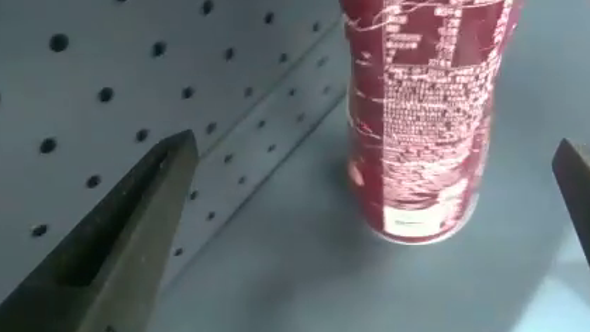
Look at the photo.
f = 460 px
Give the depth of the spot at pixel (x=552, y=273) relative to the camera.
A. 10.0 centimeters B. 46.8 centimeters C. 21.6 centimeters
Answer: C.
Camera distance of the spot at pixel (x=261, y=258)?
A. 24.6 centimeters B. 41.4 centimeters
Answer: A.
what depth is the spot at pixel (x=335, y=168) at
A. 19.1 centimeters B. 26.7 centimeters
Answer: B.
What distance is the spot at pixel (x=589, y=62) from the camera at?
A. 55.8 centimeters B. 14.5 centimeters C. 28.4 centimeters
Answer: C.
